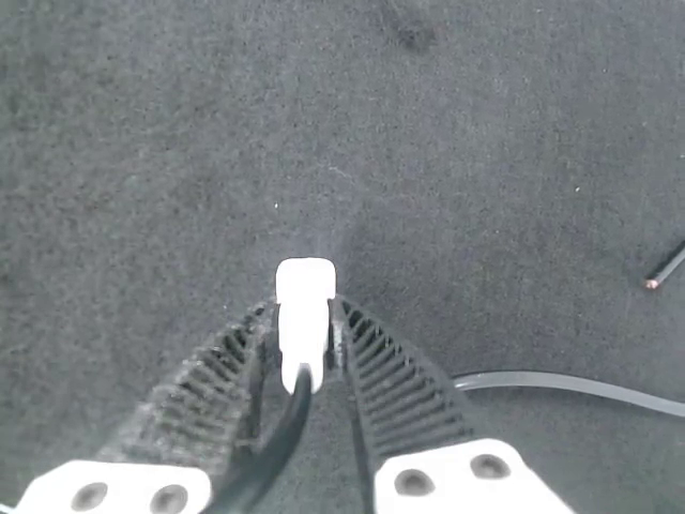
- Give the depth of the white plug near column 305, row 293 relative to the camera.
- 0.126 meters
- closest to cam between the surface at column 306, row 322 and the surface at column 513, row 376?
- the surface at column 306, row 322
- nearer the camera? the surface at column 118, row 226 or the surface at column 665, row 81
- the surface at column 118, row 226
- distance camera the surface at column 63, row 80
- 0.156 meters
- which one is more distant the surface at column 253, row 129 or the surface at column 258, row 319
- the surface at column 253, row 129
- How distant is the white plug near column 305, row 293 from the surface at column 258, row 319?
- 0.015 meters
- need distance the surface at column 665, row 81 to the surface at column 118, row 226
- 0.204 meters
